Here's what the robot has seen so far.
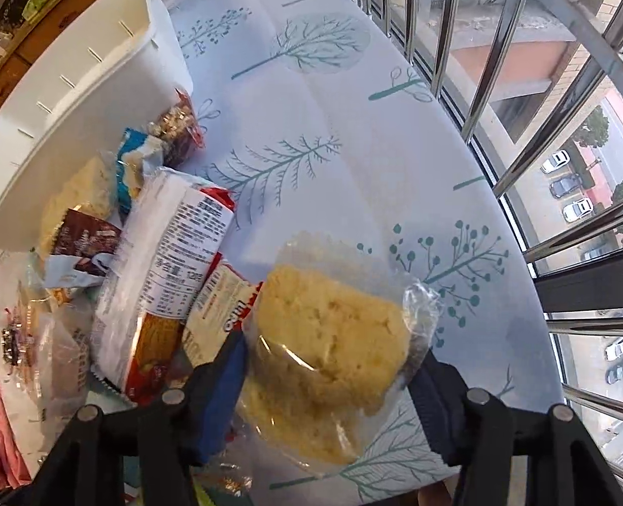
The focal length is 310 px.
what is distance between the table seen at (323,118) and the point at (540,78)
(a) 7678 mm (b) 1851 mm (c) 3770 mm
(b) 1851 mm
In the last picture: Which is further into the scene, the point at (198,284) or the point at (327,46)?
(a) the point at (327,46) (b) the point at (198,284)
(a) the point at (327,46)
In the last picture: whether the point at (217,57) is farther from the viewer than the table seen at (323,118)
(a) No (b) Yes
(b) Yes
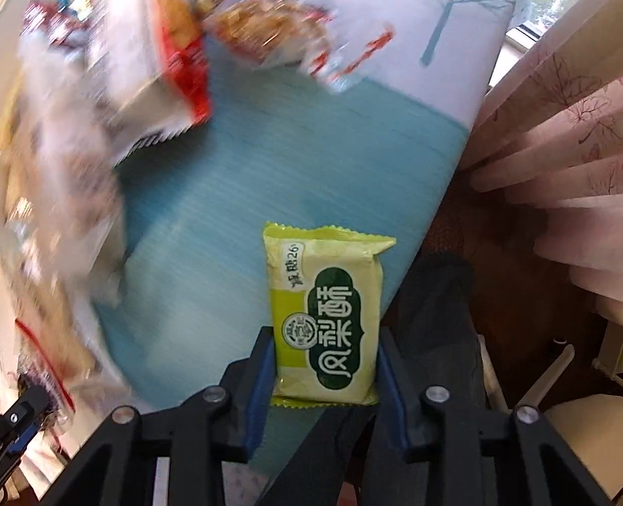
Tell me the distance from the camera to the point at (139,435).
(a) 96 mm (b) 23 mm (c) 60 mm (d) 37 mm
(c) 60 mm
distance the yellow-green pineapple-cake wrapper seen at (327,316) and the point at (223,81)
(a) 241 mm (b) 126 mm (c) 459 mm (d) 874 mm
(b) 126 mm
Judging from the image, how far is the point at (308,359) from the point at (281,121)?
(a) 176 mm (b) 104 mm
(b) 104 mm
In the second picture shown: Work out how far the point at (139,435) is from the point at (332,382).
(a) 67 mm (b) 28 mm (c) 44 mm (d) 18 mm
(a) 67 mm
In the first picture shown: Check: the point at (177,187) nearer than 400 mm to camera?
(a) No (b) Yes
(b) Yes
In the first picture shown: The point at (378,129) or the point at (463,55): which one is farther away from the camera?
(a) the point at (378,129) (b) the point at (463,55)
(b) the point at (463,55)
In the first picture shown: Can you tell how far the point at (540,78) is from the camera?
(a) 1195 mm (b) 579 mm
(a) 1195 mm
